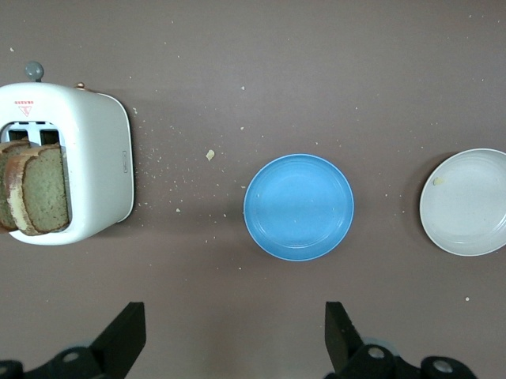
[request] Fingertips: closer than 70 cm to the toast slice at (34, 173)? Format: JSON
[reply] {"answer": true}
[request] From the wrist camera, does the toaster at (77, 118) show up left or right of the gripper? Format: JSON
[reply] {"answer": "left"}
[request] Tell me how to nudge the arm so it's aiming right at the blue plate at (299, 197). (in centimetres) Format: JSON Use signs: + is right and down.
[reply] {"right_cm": 9.0, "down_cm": -1.9}
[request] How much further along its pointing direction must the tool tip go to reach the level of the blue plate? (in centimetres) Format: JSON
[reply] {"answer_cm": 40.7}
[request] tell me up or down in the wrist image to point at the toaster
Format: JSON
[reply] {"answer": "up"}
